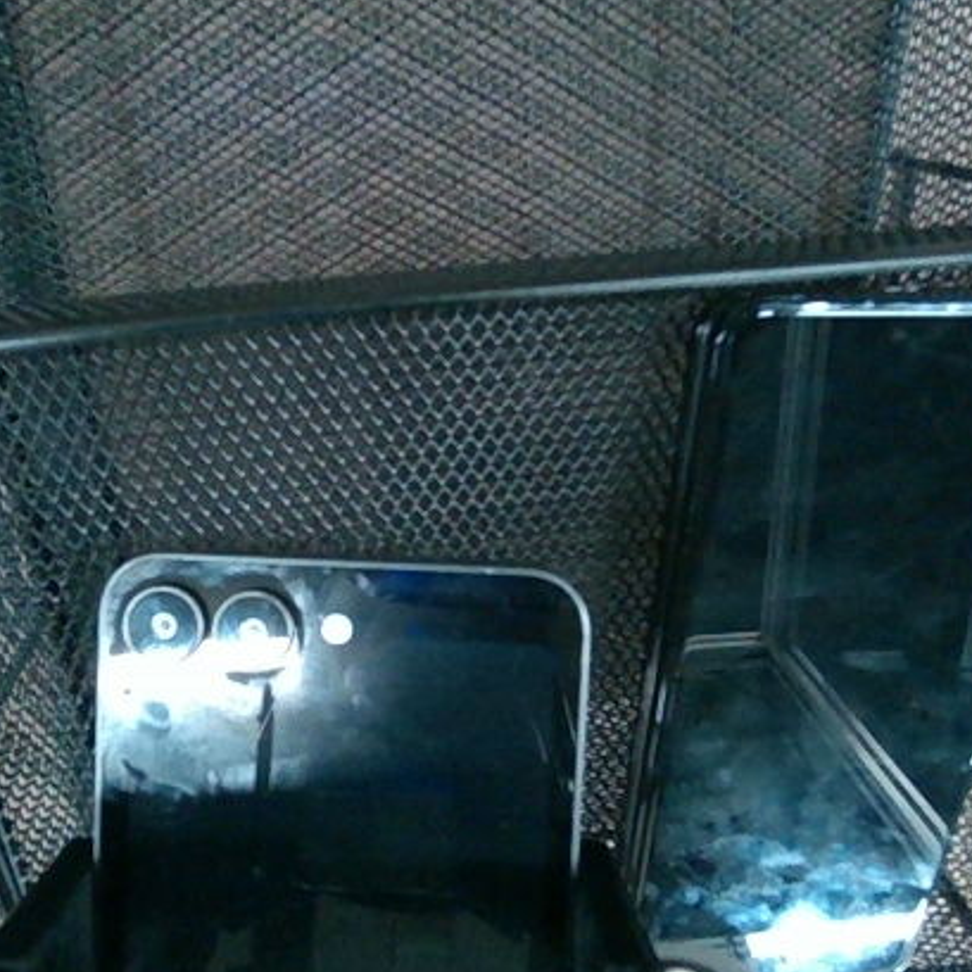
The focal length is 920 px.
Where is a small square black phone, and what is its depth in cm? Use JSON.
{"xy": [336, 816], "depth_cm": 14.1}
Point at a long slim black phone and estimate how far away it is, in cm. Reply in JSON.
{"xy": [875, 611], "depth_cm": 16.6}
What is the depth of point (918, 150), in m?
0.249
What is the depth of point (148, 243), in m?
0.253
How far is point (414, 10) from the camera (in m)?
0.235
